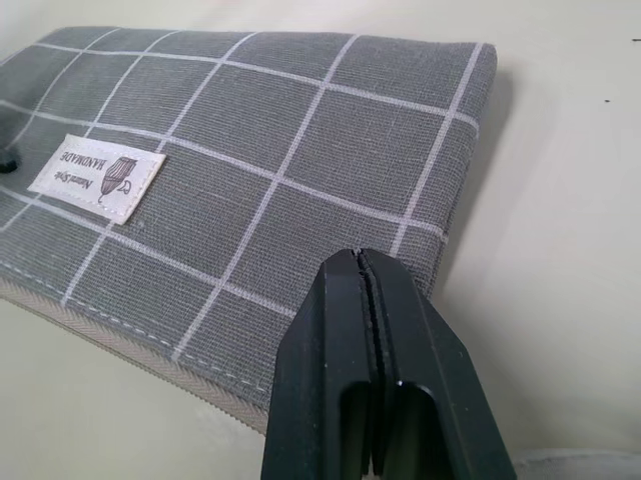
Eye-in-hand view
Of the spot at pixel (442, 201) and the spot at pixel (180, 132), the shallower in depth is the spot at pixel (442, 201).
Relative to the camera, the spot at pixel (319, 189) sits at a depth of 10.8 centimetres.
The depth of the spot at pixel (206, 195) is 11.4 centimetres.
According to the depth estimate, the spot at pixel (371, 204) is 10.3 centimetres from the camera.
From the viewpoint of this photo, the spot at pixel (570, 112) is 11.2 centimetres away.
